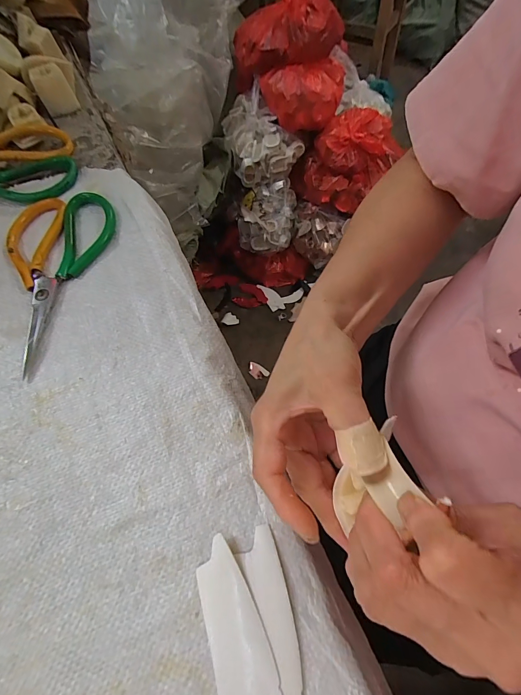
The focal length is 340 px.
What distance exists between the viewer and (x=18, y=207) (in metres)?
0.359

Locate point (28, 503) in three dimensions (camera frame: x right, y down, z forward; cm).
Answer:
(-16.0, 10.8, 23.6)

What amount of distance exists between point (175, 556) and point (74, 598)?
0.065 m

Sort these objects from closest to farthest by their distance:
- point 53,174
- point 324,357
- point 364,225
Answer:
point 324,357 < point 364,225 < point 53,174

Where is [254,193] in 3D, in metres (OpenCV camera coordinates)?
(-0.019, -0.453, 1.004)

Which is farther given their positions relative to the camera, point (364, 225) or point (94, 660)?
point (364, 225)

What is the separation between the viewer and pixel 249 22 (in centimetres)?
88.0

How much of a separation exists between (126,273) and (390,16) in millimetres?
1912

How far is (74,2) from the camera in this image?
50.4cm

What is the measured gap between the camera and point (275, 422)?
19.3 centimetres

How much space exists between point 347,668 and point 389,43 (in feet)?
7.185

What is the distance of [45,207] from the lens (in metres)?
0.350

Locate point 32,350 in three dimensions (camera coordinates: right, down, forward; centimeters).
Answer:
(-19.2, 0.2, 28.7)

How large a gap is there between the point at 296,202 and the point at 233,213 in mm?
200

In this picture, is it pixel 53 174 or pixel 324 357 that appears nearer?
pixel 324 357

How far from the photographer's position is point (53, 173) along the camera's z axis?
374mm

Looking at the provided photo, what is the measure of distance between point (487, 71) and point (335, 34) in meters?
0.965

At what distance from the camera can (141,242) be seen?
1.090 feet

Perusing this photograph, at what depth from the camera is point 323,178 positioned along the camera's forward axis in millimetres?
970

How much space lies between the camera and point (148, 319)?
0.974 ft

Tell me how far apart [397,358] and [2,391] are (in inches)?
13.36

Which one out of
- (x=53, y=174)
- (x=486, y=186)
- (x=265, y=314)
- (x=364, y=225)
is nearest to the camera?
(x=486, y=186)

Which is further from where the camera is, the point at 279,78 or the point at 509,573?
the point at 279,78
